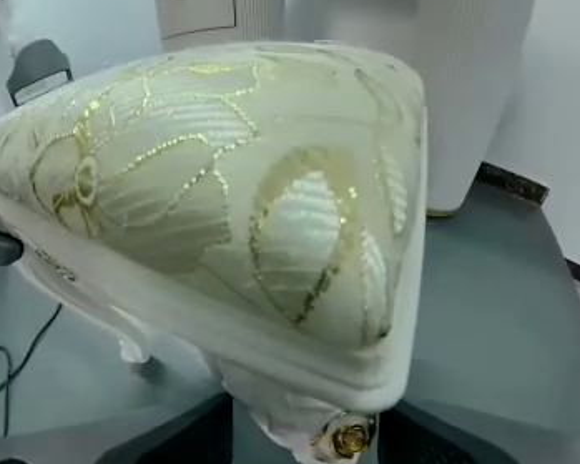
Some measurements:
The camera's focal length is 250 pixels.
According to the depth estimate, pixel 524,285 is 20 inches from the camera.
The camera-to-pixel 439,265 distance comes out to 22 inches.
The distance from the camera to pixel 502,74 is 17 inches.
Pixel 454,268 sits 22 inches from the camera.
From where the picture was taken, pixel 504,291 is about 19 inches away.
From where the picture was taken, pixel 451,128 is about 21 inches away.
